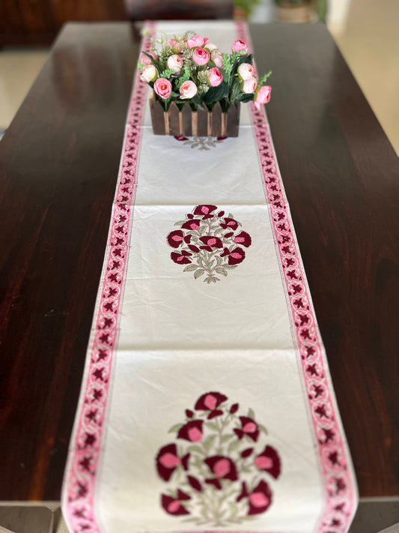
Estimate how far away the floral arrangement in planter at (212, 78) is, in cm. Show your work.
Endpoints: (139, 74), (270, 74)
True size ≈ 37.6 cm
Apparent size = 270 - 139 = 131 px
Focal length ≈ 450 px
Depth = focal length * true size / apparent size = 450 * 37.6 / 131 = 129.2 cm
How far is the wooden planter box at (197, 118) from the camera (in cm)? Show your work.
Endpoints: (150, 113), (239, 124)
True size ≈ 27.2 cm
Apparent size = sqrt((239 - 150)^2 + (124 - 113)^2) = 90 px
Depth = focal length * true size / apparent size = 450 * 27.2 / 90 = 136.0 cm
